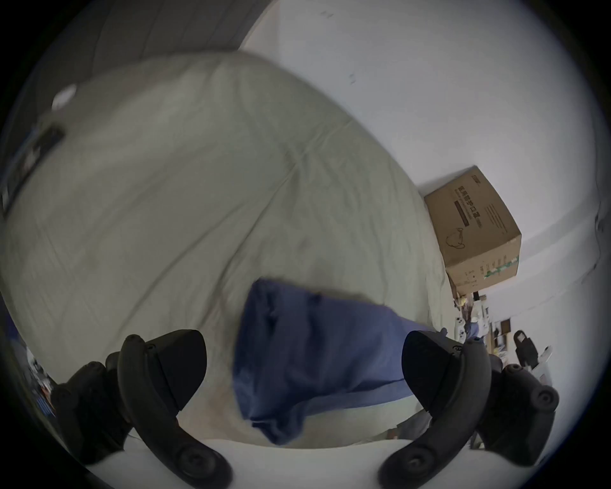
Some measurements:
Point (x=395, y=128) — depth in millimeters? Roughly 801 millimetres.
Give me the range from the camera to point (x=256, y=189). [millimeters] The camera is 209 millimetres from point (x=256, y=189).
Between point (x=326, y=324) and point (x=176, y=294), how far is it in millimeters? Around 151 millimetres.
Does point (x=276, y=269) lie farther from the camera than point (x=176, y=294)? Yes.
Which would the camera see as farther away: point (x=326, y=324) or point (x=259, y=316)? Point (x=326, y=324) is further away.
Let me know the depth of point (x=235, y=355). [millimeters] Estimated at 125 millimetres.
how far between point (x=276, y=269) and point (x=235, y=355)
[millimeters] My estimate is 93 millimetres.
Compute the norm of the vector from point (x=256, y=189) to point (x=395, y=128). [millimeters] Best guess: 1012 millimetres.
